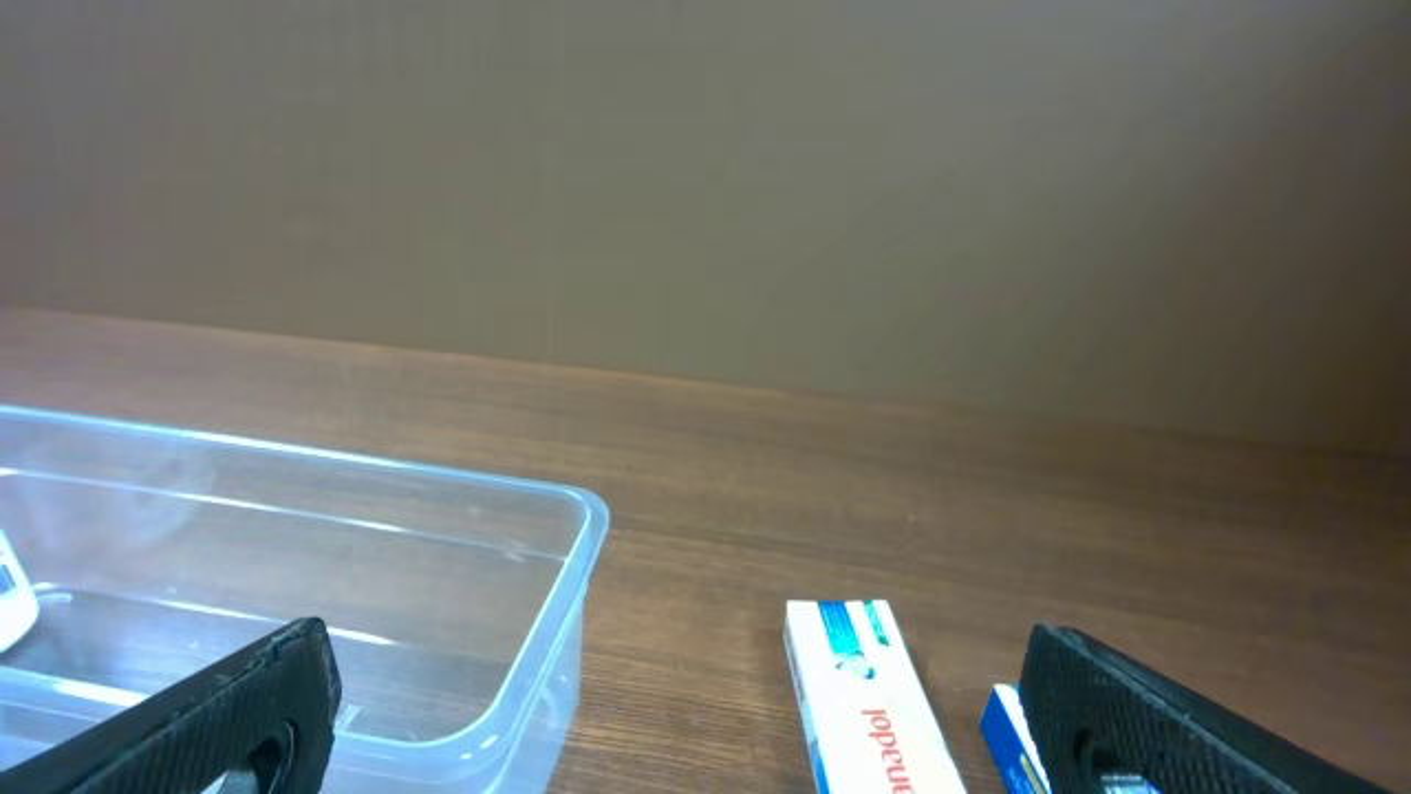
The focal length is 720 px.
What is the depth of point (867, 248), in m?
0.573
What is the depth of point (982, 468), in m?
0.533
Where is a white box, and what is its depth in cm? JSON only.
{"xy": [874, 737], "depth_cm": 28.5}
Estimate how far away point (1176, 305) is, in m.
0.562
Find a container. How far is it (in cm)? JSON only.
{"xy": [192, 537], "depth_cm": 32.8}
